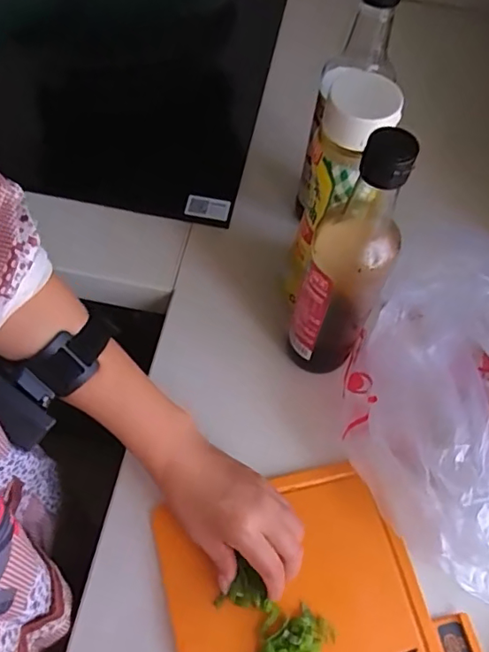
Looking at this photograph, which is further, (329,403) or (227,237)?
(227,237)

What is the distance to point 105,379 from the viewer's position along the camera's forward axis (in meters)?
0.369

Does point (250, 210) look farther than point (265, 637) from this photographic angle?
Yes

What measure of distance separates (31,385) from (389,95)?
1.049 feet

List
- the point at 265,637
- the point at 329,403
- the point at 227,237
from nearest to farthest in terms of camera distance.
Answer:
the point at 265,637
the point at 329,403
the point at 227,237

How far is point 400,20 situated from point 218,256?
1.733 feet

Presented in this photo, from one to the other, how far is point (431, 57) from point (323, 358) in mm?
630

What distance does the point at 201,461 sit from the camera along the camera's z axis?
1.284 feet

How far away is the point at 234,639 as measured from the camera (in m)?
0.390

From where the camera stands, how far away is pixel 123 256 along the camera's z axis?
0.581 meters

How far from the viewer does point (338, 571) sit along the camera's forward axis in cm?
42.9

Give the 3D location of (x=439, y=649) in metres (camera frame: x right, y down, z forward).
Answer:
(0.156, 0.265, 0.397)

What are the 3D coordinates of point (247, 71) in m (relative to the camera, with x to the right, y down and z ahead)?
(0.001, -0.323, 0.761)

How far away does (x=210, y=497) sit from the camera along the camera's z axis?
0.373 meters

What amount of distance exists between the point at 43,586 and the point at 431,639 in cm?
30.5

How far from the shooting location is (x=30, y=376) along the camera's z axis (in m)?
0.361

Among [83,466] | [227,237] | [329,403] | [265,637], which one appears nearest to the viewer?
[265,637]

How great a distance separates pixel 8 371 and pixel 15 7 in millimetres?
446

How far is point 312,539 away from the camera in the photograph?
1.462ft

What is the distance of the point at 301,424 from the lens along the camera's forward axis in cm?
49.4

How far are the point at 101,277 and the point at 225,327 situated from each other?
0.470 feet

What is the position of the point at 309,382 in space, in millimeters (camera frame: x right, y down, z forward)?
(63, 64, 519)
